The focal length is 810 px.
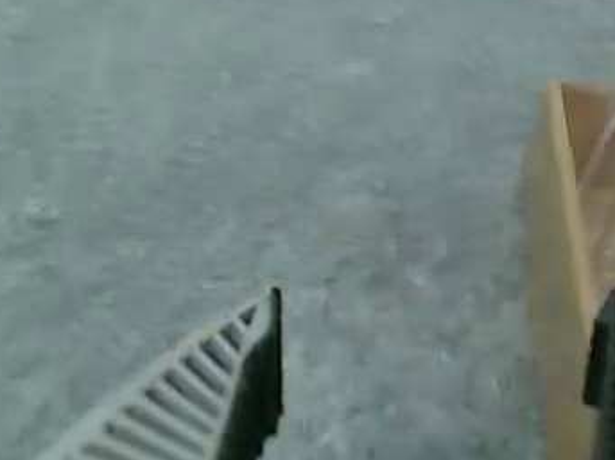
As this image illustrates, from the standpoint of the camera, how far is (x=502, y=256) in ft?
1.049

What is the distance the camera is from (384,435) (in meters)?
0.266

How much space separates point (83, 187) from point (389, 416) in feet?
0.494

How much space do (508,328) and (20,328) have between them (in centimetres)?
17.0

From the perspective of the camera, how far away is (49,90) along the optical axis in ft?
1.186

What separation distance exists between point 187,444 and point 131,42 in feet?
1.048

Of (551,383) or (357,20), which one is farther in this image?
(357,20)

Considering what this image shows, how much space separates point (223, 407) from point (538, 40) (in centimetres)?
36.2

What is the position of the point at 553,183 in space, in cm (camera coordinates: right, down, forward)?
(8.6, -1.6, 28.1)

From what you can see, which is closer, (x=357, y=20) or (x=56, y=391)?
(x=56, y=391)

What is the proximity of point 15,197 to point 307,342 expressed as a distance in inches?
5.05

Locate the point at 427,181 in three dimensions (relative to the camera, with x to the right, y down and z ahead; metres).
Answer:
(0.051, -0.020, 0.344)

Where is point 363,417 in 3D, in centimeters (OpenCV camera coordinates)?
(1.8, 6.1, 27.0)

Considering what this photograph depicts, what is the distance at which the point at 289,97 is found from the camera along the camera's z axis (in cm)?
37.0

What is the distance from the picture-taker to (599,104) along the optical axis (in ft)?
1.009

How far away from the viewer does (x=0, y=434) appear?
257mm

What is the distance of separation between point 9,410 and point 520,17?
315 millimetres

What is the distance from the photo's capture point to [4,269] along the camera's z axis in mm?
299

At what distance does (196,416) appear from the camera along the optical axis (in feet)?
0.326

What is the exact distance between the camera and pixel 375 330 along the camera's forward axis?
29.3 centimetres

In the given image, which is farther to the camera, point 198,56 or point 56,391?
point 198,56
